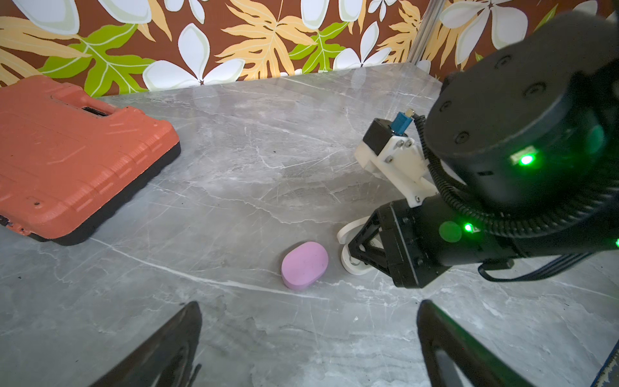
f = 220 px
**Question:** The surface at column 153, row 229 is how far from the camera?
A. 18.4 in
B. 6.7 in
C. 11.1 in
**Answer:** C

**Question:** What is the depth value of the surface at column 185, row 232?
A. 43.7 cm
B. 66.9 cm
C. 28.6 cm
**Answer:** C

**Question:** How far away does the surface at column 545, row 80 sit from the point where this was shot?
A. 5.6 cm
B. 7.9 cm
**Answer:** B

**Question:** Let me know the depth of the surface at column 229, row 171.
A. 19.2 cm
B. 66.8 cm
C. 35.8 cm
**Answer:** C

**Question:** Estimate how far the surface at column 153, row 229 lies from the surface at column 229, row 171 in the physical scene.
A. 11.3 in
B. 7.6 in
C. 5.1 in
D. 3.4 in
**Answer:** C

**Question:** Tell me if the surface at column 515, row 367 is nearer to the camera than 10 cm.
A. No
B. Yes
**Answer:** A

